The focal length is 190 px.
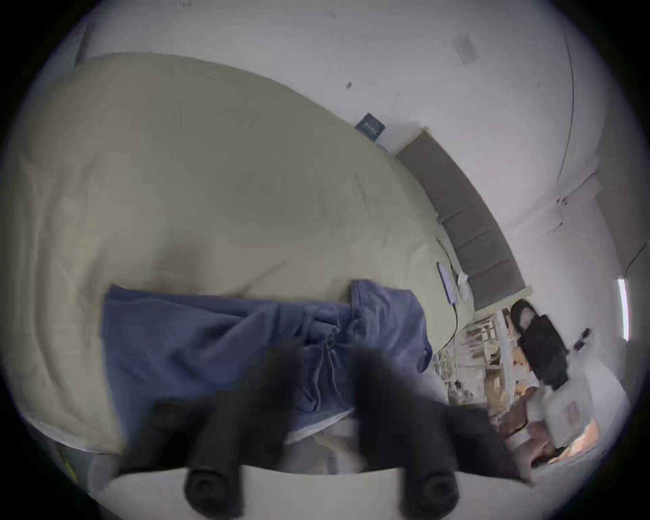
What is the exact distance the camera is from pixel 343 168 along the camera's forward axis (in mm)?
490

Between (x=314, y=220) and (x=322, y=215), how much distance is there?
0.085 feet

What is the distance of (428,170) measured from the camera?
98.6 centimetres

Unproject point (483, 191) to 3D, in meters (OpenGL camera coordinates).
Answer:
(1.370, 0.603, -1.225)

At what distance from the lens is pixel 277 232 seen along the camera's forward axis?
0.253 meters

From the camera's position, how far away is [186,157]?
7.85 inches

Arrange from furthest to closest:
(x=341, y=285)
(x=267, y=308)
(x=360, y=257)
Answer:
(x=360, y=257)
(x=341, y=285)
(x=267, y=308)

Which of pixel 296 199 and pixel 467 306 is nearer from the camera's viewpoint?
pixel 296 199

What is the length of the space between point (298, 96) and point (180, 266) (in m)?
0.954

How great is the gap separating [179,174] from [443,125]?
5.410 ft

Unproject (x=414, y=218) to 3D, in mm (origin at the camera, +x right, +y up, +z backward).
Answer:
(345, 165, -686)

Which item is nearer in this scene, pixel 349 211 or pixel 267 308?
pixel 267 308

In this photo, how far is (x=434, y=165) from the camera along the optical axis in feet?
3.133

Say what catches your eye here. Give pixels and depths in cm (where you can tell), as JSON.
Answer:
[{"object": "shirt", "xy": [211, 337], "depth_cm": 13.0}, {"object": "person", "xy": [538, 345]}]

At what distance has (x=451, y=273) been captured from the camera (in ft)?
2.391

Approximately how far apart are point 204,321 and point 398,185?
0.872 meters

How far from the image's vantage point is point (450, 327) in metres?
0.518

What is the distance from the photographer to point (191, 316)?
0.410 feet
